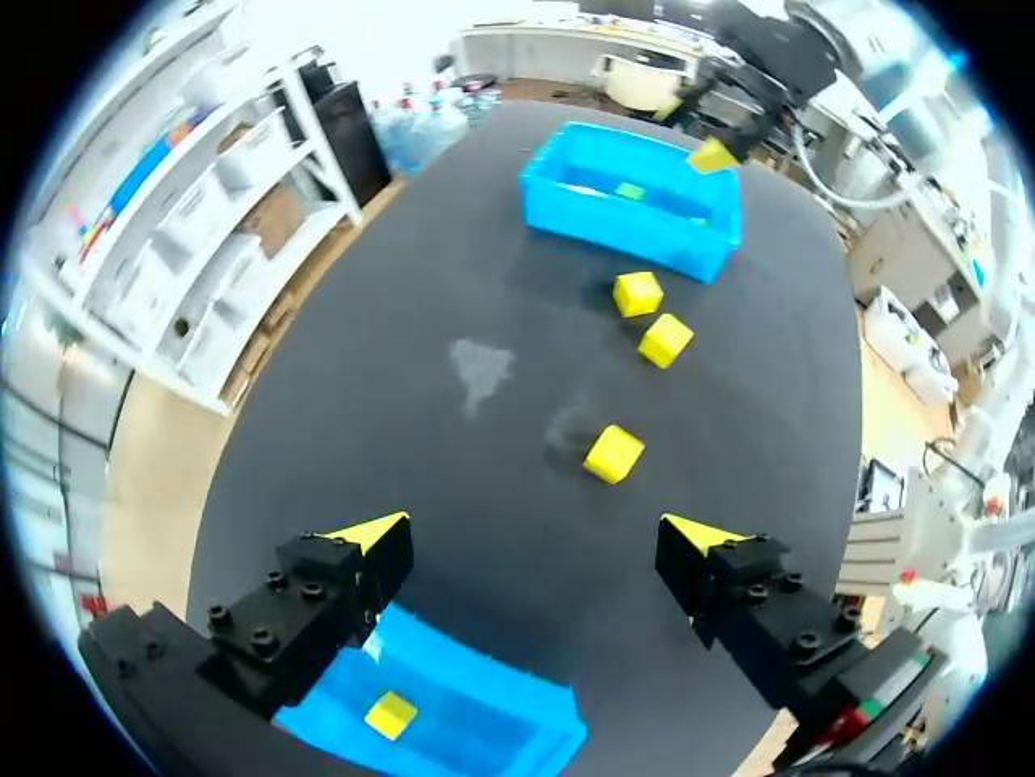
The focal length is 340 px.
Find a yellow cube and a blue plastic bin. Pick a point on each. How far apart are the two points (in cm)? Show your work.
Yellow cube: pixel (612, 457), depth ≈ 23.8 cm
Blue plastic bin: pixel (591, 161), depth ≈ 38.4 cm
Gap in the image plane ≈ 36.7 cm
Depth gap = 38.4 − 23.8 = 14.6 cm
Distance = √(gap in the image plane² + depth gap²) = √(36.7² + 14.6²) = 39.5 cm
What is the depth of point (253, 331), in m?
1.049
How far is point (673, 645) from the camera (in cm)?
20.8
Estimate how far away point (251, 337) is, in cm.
110.3
